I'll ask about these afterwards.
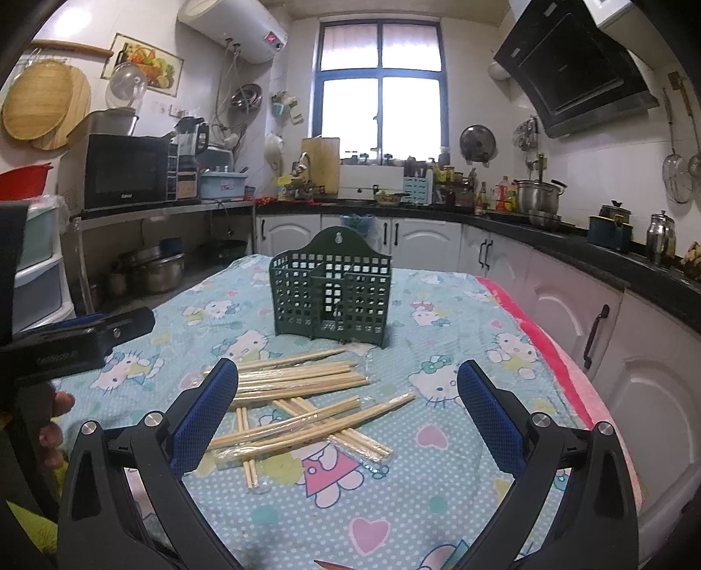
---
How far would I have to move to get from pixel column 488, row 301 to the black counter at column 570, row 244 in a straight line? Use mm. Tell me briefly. 233 millimetres or so.
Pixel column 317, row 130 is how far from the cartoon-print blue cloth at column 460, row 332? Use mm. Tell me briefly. ~2141 millimetres
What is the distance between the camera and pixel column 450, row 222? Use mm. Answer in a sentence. I'd say 1418 millimetres.
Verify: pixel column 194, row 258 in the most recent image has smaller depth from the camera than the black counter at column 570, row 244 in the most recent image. No
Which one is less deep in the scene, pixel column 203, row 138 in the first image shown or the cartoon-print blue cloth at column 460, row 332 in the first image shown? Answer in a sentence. Pretty sure it's the cartoon-print blue cloth at column 460, row 332 in the first image shown.
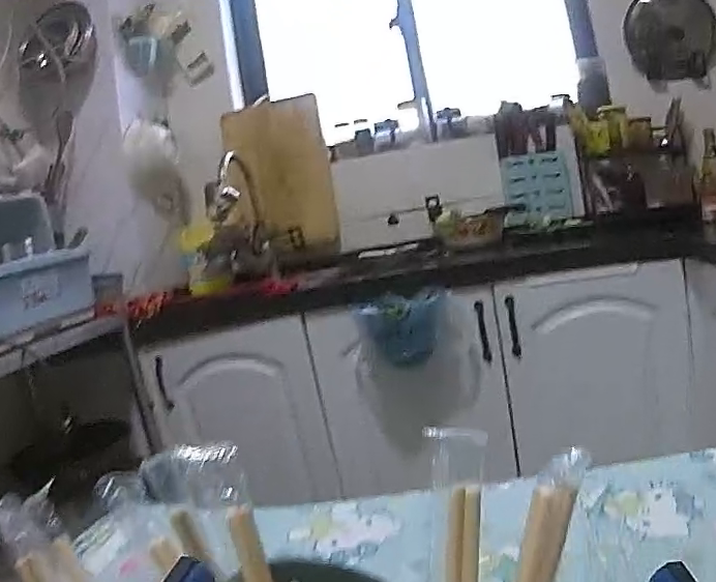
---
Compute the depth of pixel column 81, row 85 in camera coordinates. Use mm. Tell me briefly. Somewhere near 1685 millimetres.
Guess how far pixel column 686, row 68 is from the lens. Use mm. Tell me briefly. Roughly 1611 millimetres.
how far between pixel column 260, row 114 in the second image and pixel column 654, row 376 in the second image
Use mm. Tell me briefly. Approximately 1345 millimetres.
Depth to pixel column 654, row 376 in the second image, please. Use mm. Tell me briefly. About 1230 millimetres.
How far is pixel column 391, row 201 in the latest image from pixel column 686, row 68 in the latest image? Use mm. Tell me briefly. Around 969 millimetres, point to point.
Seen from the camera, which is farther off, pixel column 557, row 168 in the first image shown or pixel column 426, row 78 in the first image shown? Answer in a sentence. Pixel column 426, row 78 in the first image shown is more distant.
